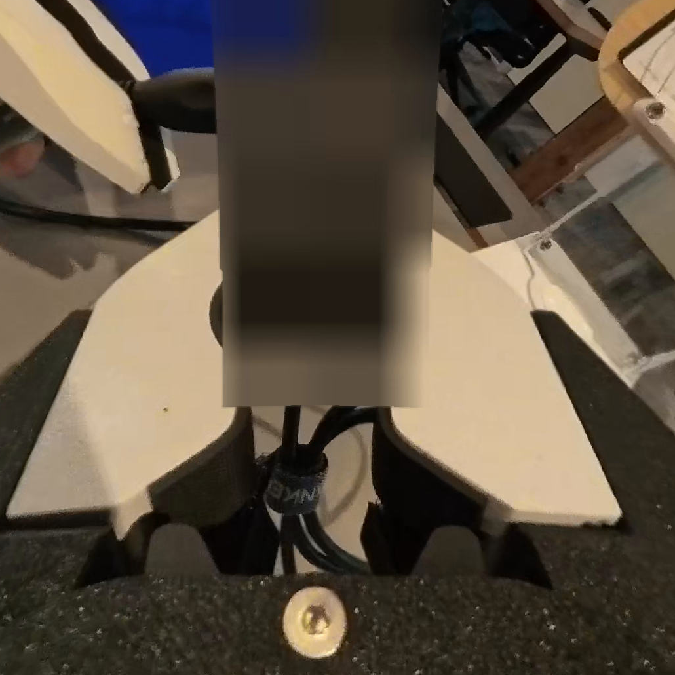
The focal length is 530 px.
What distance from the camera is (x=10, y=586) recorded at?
0.058m

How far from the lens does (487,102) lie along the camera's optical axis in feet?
10.129

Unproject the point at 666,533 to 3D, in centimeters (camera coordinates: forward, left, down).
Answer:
(6.5, -3.7, 2.1)

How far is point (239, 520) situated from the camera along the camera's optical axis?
8.51 inches

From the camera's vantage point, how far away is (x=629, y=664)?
5.2 cm

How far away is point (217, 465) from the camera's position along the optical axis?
0.232ft

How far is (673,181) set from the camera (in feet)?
10.748

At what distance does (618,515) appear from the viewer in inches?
2.63

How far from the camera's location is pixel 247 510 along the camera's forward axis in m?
0.219

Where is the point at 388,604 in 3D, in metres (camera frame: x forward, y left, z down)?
(0.054, -0.004, 0.024)

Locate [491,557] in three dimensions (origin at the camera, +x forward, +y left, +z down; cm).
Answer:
(7.0, -1.8, 2.6)

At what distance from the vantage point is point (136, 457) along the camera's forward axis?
69mm
